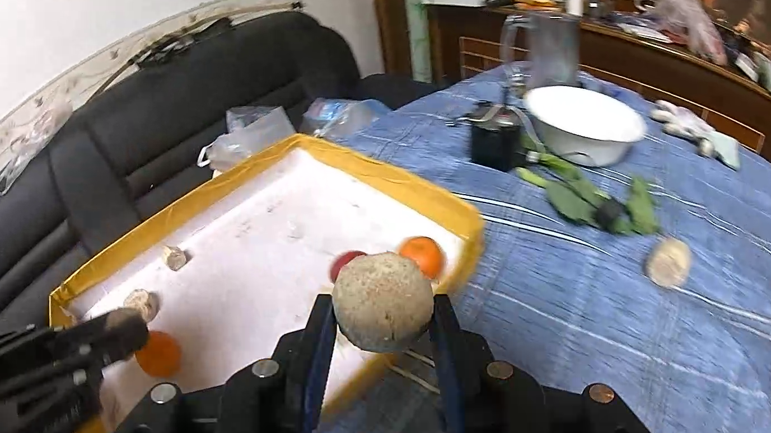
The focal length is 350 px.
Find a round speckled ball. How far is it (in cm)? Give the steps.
Position in the image: (383, 300)
Opposite edges: (334, 311), (433, 295)
Size in pixels = sqrt((433 - 334)^2 + (311 - 295)^2) = 100 px
Real size ≈ 3.1 cm
Distance = focal length * real size / size in pixels = 350 * 3.1 / 100 = 10.8 cm
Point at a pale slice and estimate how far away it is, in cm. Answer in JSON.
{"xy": [668, 262], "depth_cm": 19.7}
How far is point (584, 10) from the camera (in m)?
0.71
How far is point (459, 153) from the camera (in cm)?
36.9
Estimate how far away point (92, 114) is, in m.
0.65
